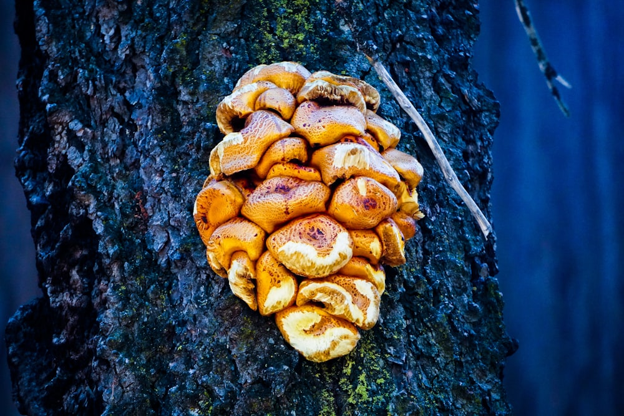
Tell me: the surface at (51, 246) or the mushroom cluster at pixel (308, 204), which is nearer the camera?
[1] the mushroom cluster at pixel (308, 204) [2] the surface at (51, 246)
[1]
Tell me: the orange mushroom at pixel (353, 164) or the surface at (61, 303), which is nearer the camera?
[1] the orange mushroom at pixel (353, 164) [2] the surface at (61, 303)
[1]
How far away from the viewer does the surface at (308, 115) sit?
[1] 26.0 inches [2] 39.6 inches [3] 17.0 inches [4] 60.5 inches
[3]
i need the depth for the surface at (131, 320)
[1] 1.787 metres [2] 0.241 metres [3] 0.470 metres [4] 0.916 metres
[3]
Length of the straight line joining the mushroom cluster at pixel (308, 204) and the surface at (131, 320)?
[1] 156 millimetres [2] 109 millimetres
[1]
